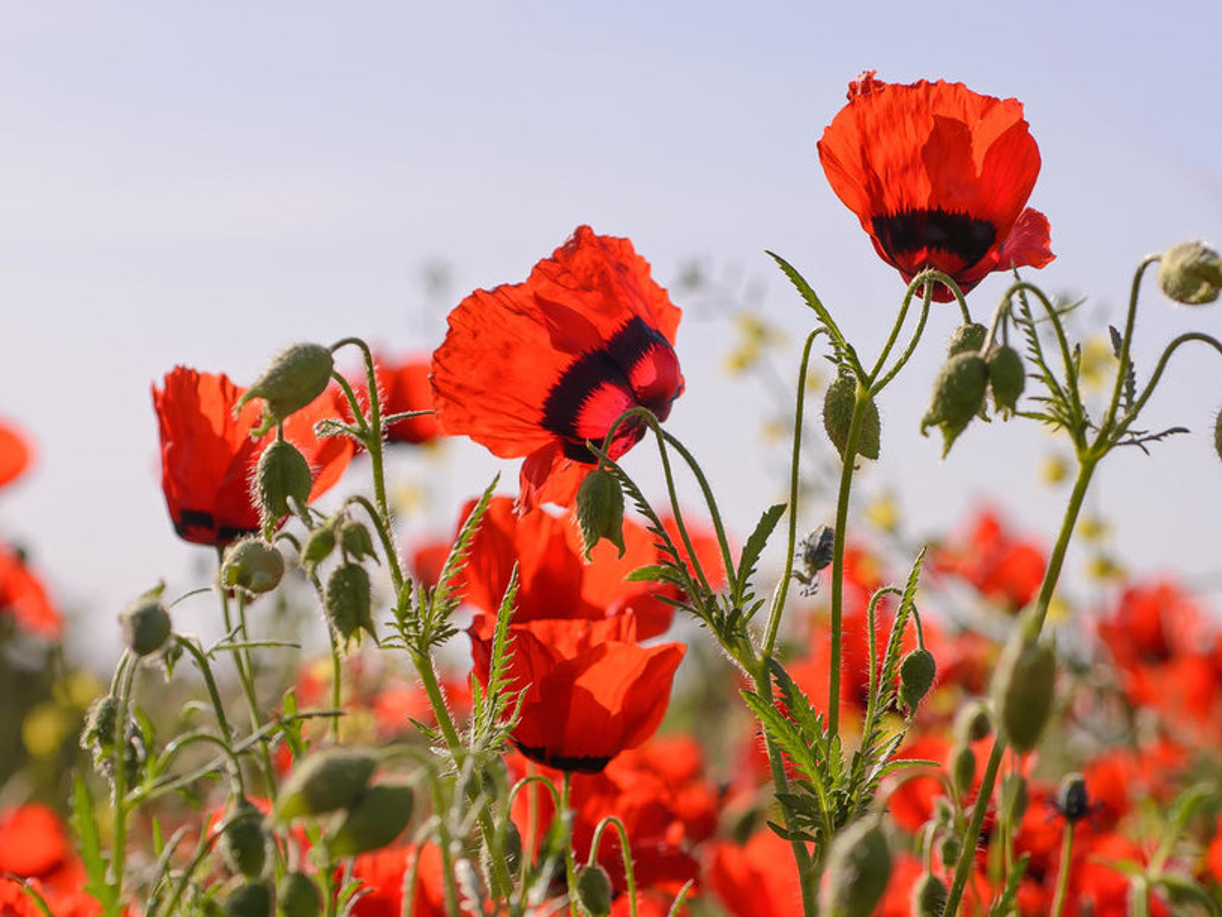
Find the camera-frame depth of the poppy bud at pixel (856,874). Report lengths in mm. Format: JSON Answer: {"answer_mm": 630}
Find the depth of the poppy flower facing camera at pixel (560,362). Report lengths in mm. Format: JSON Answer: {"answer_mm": 797}
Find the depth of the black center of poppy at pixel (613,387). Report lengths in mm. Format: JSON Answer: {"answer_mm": 803}
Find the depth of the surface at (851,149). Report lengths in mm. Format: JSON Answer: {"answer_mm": 775}
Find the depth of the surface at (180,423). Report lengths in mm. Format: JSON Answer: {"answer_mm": 860}
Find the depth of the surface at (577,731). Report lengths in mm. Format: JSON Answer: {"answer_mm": 814}
